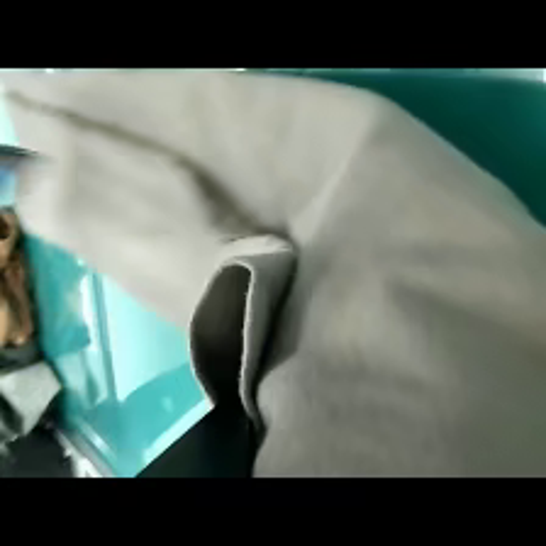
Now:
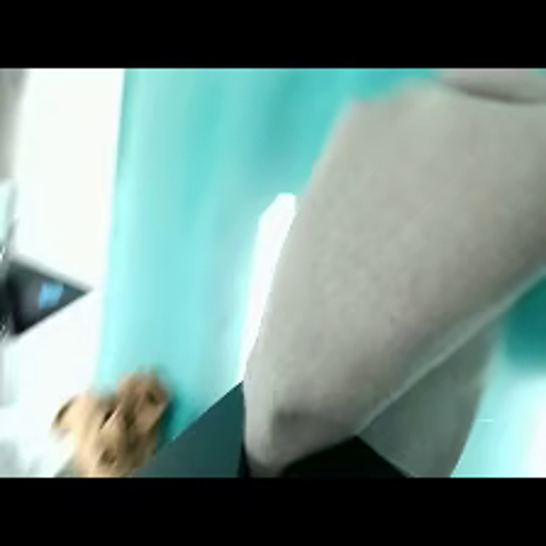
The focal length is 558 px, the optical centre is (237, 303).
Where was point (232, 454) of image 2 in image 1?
on the gripper
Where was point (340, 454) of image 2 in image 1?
on the gripper
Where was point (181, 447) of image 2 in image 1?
on the gripper
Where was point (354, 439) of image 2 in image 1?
on the gripper
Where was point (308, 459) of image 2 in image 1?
on the gripper
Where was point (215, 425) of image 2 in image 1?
on the gripper
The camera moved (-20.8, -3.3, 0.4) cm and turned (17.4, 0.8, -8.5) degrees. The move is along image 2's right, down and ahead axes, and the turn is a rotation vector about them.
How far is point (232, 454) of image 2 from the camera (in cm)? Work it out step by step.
Same point in image 1: it moves with the camera, so can't triangulate
Depth ≈ 12.0 cm
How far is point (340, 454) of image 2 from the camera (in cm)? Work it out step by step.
Same point in image 1: it moves with the camera, so can't triangulate
Depth ≈ 11.4 cm
